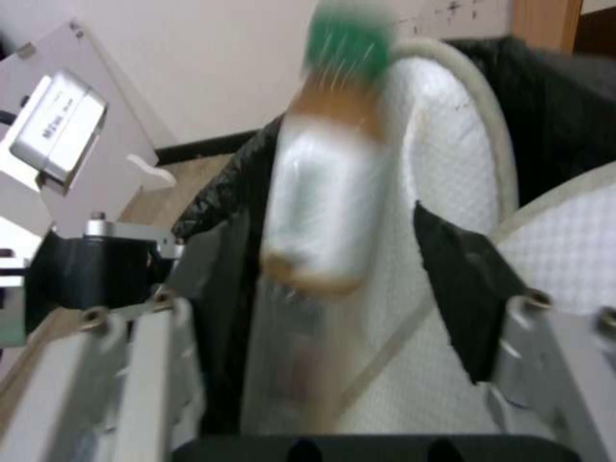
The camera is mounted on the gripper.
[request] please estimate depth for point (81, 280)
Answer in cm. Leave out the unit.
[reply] 14.4
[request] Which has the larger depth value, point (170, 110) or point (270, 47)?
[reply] point (170, 110)
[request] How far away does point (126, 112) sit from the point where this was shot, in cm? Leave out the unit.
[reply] 103.1
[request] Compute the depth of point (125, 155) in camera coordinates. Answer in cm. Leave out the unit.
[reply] 101.5
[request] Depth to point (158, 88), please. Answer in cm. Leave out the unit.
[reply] 97.3
